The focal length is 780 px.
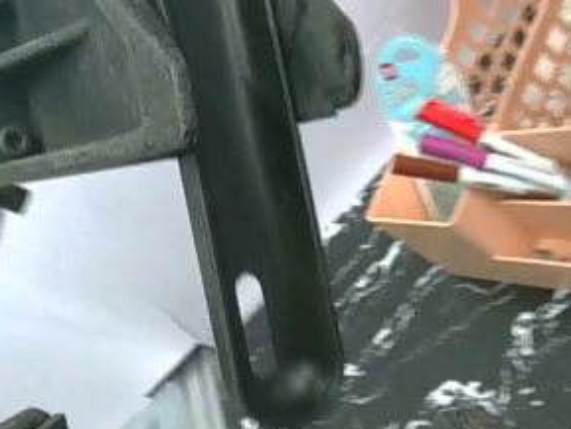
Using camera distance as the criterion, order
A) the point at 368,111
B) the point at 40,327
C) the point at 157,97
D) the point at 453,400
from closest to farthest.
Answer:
1. the point at 157,97
2. the point at 453,400
3. the point at 368,111
4. the point at 40,327

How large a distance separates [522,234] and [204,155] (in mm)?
409

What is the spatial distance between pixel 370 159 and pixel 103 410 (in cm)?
40.1

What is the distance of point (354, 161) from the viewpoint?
733 millimetres

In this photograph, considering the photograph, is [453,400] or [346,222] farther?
[346,222]

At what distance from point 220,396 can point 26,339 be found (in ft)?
0.671

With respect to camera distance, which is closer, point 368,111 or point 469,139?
point 469,139

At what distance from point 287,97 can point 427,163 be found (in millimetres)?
343

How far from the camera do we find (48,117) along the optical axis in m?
0.167

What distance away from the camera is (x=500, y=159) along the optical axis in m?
0.467

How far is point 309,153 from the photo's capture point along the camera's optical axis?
0.721 metres

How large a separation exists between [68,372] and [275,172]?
0.732 m

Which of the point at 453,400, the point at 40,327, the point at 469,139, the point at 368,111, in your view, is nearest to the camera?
the point at 469,139

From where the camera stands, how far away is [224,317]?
129 mm

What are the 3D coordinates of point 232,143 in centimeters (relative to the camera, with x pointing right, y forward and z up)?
(-0.8, 12.6, 1.1)

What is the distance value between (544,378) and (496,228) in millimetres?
97

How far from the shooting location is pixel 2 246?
702mm

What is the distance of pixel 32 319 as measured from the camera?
75.4 cm

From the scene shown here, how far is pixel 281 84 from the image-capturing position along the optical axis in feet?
0.433

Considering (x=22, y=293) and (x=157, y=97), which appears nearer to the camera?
(x=157, y=97)

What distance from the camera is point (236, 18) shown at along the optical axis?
131 millimetres

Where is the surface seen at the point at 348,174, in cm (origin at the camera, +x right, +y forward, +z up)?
(5.9, 73.9, 3.5)

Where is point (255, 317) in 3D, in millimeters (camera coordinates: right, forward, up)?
(-5, 132, -18)
